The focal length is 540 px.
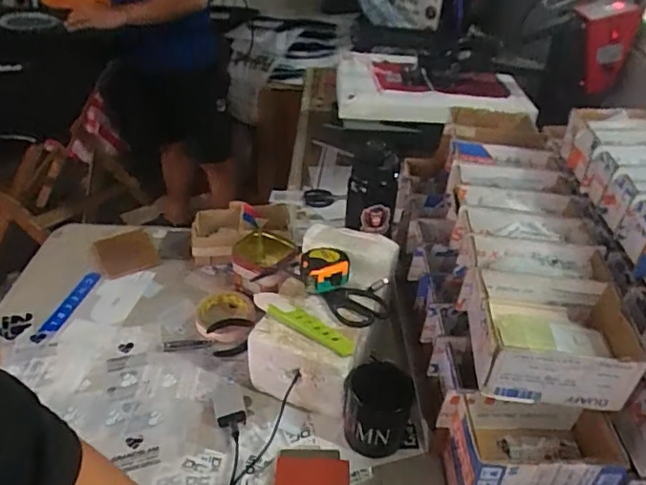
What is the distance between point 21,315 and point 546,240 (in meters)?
0.81

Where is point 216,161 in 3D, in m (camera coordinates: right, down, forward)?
(-0.408, -0.310, 2.079)

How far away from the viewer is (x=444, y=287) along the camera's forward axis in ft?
2.55

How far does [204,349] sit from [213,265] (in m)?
0.19

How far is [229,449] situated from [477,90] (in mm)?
1189

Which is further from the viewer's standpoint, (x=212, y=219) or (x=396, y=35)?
(x=396, y=35)

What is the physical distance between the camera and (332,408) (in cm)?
73.6

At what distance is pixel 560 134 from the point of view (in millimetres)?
920

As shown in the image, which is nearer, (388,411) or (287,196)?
(388,411)

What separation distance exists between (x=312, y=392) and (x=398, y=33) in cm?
110.7

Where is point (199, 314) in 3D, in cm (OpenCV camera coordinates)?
(-20.6, 12.0, 90.3)

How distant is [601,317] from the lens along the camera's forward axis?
663 mm

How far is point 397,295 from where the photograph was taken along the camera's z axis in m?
0.95

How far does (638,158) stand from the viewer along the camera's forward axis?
74.4 centimetres

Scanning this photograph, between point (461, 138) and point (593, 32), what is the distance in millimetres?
648

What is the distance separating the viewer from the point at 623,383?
0.56 meters

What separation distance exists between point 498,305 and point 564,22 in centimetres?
97.9

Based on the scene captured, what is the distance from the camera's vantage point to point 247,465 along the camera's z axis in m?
0.69

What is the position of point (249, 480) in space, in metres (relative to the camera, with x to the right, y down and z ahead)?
(-0.090, 0.294, 0.669)

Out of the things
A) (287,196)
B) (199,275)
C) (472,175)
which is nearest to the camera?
(472,175)

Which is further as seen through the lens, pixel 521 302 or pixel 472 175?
pixel 472 175

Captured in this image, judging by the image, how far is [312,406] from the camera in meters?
0.75

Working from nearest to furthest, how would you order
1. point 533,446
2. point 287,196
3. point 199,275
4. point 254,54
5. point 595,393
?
1. point 595,393
2. point 533,446
3. point 199,275
4. point 287,196
5. point 254,54
